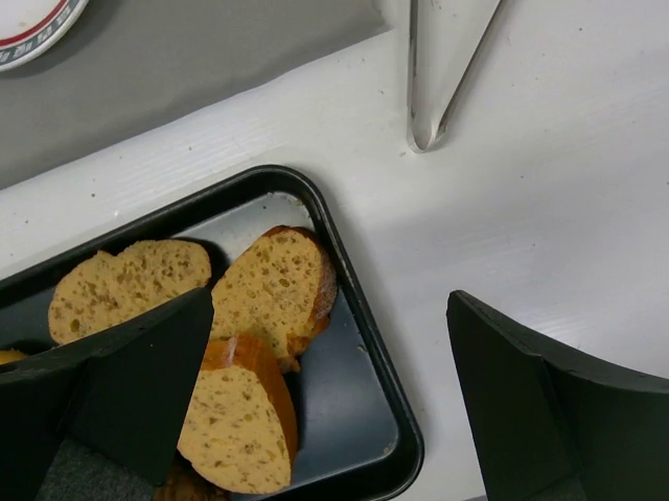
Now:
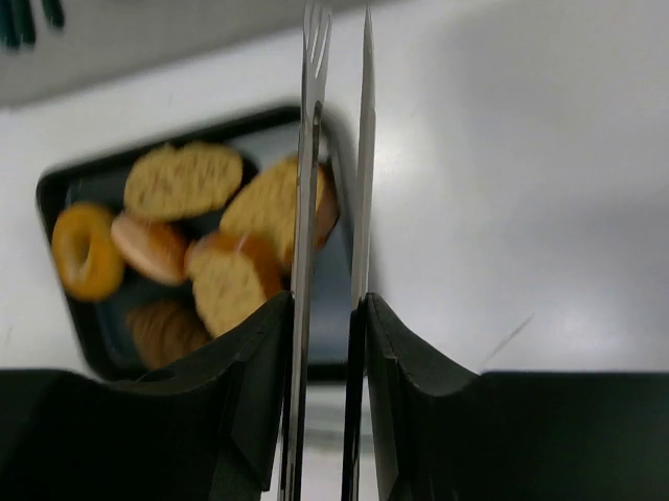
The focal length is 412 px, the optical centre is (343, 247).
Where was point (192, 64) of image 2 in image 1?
[117, 150]
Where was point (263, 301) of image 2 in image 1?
[274, 419]
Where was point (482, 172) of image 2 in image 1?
[488, 201]
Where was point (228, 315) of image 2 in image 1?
[225, 449]
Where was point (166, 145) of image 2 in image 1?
[99, 254]
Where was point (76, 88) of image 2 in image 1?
out of view
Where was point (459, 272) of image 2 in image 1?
hidden
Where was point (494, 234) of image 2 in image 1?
[518, 263]
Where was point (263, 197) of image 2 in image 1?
[245, 286]
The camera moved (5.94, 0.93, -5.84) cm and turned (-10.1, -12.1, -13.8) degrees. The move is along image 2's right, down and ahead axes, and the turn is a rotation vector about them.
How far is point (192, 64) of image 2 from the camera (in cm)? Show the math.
Match in image 1: (117, 150)
Lens distortion: small
With the camera's turn undone = (117, 150) rotated by (10.1, 12.1, 13.8) degrees = (245, 40)
Disparity in x = 245 - 192 = 53 px
Pixels from centre = 245 - 343 = -98 px
Depth = (focal length * move right - pixels from centre * move ahead) / disparity = (412 * 5.94 - (-98) * (-5.84)) / 53 = (2447.28 - 572.32) / 53 = 1874.96 / 53 = 35.4 cm
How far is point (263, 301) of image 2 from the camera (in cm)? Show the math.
Match in image 1: (274, 419)
Lens distortion: small
With the camera's turn undone = (274, 419) rotated by (10.1, 12.1, 13.8) degrees = (335, 327)
Disparity in x = 335 - 263 = 72 px
Pixels from centre = 335 - 343 = -8 px
Depth = (focal length * move right - pixels from centre * move ahead) / disparity = (412 * 5.94 - (-8) * (-5.84)) / 72 = (2447.28 - 46.72) / 72 = 2400.56 / 72 = 33.3 cm
